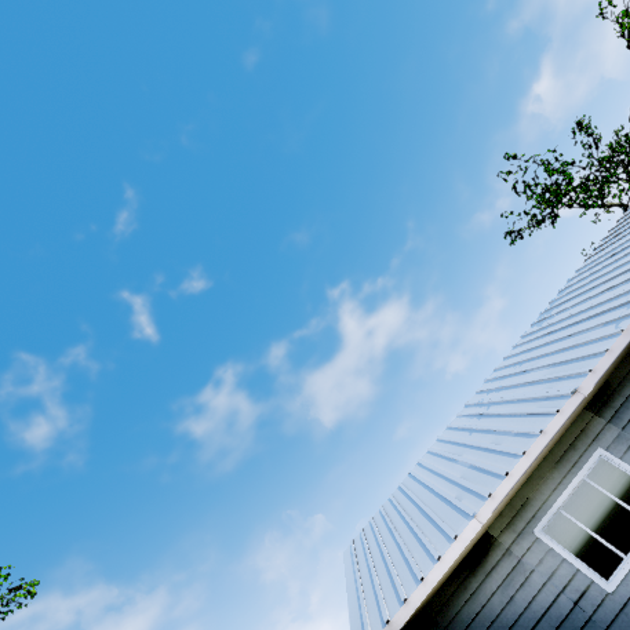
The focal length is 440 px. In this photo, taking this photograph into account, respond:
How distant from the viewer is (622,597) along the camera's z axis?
6.46 metres

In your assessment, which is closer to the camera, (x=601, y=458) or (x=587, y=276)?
(x=601, y=458)

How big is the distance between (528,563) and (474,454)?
2885mm

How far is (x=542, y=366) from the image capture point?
1042 cm

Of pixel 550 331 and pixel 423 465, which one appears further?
pixel 423 465

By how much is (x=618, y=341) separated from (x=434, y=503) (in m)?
5.06

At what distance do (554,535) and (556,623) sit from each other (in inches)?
54.7

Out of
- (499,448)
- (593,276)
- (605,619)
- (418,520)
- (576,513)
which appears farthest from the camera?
(593,276)

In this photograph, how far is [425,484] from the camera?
37.3 ft

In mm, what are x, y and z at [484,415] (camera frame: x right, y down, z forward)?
(4590, 2788, 11542)

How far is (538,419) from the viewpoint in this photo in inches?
328

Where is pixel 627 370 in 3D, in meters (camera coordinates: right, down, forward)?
(6.05, 1.12, 8.28)

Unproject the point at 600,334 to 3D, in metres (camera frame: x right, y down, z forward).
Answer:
(5.83, 0.45, 8.85)

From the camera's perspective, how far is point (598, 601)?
6.55 m

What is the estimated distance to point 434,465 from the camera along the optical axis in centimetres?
1196

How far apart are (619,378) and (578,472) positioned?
80.3 inches

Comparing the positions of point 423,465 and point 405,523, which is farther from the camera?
point 423,465

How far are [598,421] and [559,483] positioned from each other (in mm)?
1420

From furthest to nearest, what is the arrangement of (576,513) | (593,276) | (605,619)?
(593,276)
(576,513)
(605,619)

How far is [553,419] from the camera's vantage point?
7.80m

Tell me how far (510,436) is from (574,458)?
1.29 metres

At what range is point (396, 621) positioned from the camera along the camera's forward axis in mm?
7046

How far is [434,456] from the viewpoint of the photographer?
1261cm
